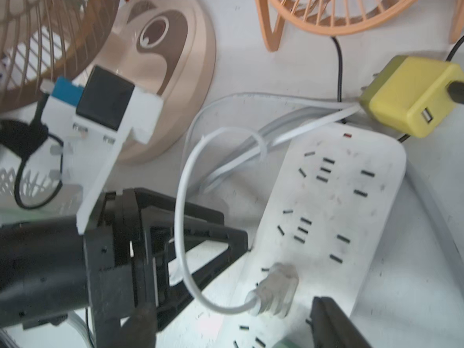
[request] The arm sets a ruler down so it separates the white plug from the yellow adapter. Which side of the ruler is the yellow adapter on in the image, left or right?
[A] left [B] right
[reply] B
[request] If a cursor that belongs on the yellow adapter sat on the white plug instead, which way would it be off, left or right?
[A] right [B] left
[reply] B
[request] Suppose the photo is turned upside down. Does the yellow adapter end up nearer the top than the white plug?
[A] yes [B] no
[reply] B
